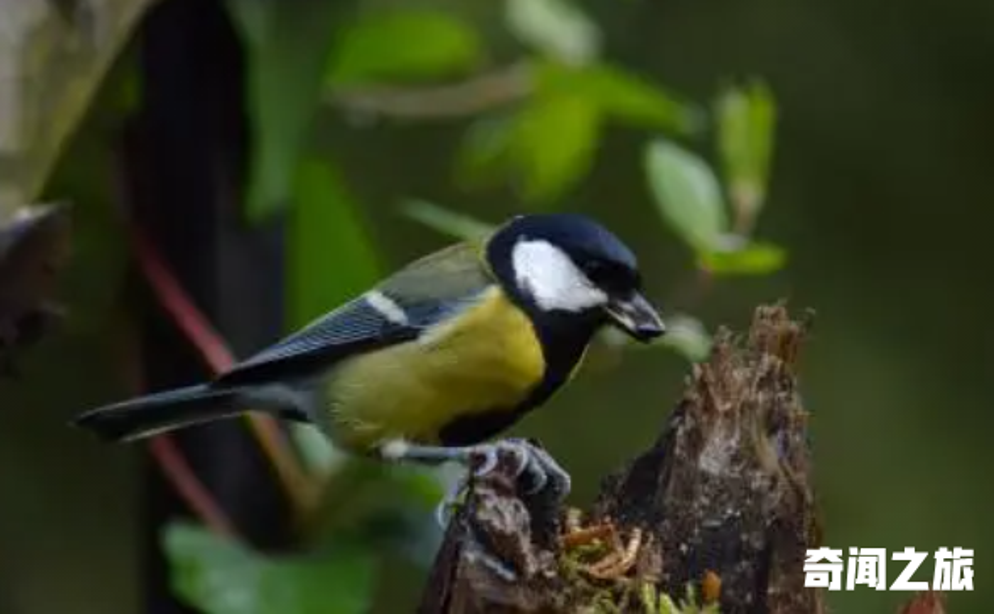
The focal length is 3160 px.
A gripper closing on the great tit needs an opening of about 1.7 inches.
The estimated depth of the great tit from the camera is 26.9 inches.
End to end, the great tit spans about 4.9 inches.
